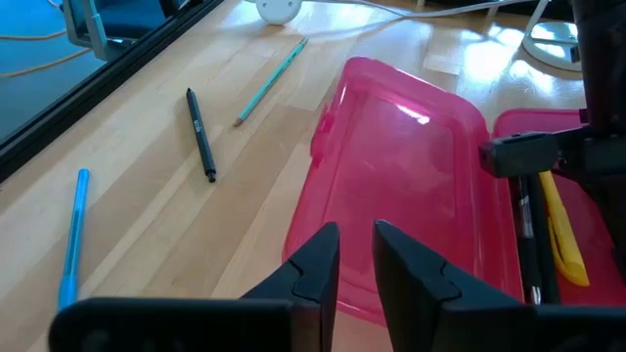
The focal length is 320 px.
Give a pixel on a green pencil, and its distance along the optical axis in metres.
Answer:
(271,80), 0.379 metres

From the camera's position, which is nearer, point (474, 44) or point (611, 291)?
point (611, 291)

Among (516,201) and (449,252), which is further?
(516,201)

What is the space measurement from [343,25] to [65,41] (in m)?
2.33

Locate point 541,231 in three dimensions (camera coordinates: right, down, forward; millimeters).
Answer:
(174, 40, 242)

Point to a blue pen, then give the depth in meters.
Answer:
(72, 240), 0.251 meters

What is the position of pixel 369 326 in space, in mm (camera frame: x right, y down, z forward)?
(36, 100, 215)

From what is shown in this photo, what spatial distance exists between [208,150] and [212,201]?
0.06 metres

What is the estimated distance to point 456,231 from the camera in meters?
0.25

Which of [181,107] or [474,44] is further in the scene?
[474,44]

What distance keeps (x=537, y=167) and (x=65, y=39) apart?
267.6 cm

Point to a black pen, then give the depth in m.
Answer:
[201, 134], 0.319 m

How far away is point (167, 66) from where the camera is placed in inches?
16.08

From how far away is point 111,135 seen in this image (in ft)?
1.09

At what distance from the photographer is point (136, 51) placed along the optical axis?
0.41 metres

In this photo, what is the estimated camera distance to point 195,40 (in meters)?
0.45

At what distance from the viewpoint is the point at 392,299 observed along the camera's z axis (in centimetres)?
8.2

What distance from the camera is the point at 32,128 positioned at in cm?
31.7

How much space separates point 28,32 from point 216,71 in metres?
2.56

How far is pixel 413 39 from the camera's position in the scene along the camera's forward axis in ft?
1.45
